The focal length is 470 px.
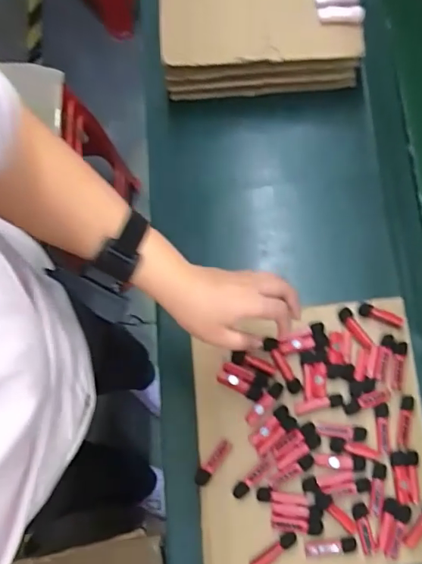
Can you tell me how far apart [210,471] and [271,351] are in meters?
0.173

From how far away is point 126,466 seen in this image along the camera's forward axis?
110.2 cm

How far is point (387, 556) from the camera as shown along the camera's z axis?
48.6 centimetres

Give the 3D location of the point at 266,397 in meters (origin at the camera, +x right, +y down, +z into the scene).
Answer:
(0.076, 0.157, 0.595)

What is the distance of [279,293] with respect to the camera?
1.597 ft

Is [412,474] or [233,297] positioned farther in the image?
[412,474]

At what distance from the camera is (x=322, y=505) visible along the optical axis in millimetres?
521

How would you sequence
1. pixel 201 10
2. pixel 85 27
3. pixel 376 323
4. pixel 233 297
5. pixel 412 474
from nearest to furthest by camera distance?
pixel 233 297
pixel 412 474
pixel 376 323
pixel 201 10
pixel 85 27

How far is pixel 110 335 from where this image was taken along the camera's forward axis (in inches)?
43.03

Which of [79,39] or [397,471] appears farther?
[79,39]

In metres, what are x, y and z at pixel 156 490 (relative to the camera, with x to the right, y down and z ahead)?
(-0.138, 0.564, 1.204)

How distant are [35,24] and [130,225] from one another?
1.805m

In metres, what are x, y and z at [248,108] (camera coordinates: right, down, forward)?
(0.075, -0.268, 0.842)

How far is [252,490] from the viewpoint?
1.800 ft

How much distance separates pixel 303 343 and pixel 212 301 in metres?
0.198

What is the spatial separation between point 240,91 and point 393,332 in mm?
467

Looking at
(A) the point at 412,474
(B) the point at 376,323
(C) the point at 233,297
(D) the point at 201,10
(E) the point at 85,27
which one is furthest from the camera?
(E) the point at 85,27

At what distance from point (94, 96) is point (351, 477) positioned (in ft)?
5.147

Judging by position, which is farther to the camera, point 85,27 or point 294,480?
point 85,27

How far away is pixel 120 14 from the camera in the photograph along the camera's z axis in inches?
76.00

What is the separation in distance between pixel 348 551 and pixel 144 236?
426 millimetres

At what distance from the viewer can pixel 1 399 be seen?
251 mm

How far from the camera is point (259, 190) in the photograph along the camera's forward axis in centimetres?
76.4
